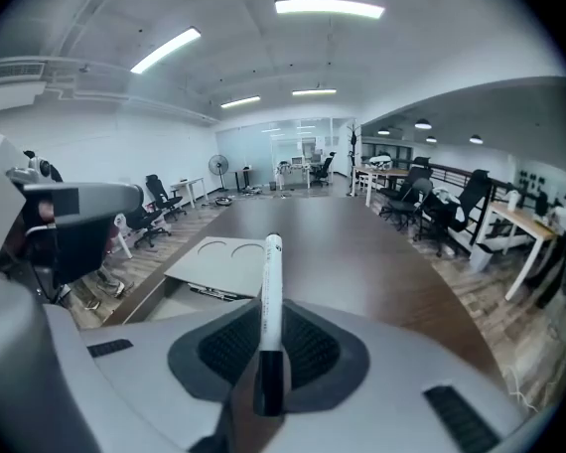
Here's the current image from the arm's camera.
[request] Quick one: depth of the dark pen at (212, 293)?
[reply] 0.9ft or so.
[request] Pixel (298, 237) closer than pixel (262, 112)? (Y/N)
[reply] Y.
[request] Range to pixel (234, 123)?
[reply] 15.3ft, roughly.
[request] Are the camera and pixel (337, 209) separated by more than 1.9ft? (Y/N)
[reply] Y.
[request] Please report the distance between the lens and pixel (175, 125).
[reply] The camera is 10.3ft from pixel (175, 125).
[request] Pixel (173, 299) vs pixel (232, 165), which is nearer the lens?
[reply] Should be pixel (173, 299).
